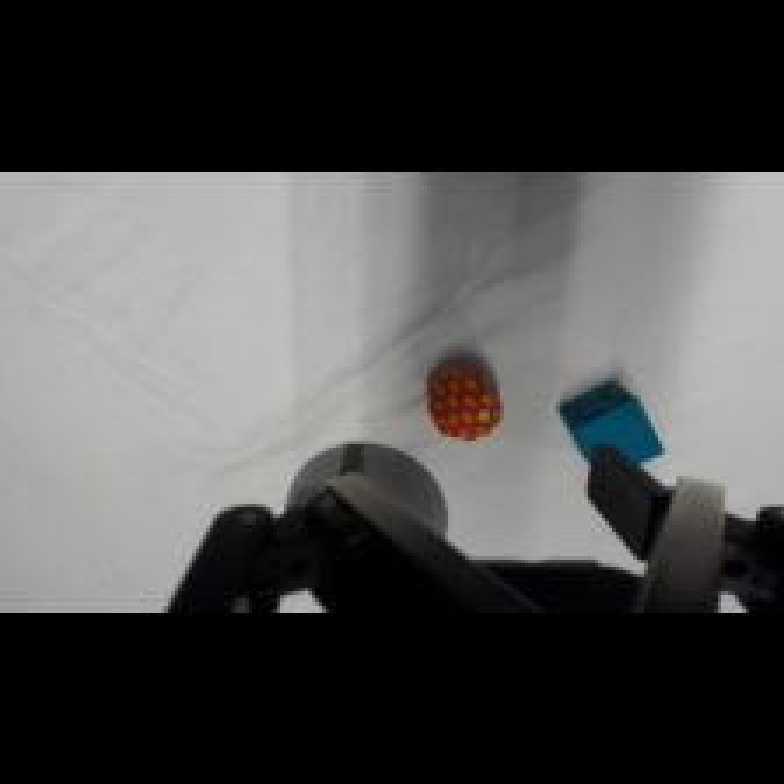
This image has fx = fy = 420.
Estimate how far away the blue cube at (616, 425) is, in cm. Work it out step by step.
Real size ≈ 5.8 cm
Opposite edges: (577, 447), (642, 412)
Size in pixels = √((642 - 577)² + (447 - 412)²) = 74 px
Depth = focal length × real size / size in pixels = 420 × 5.8 / 74 = 32.9 cm
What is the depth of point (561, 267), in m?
0.37
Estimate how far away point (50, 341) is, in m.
0.43
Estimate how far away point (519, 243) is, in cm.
36.6
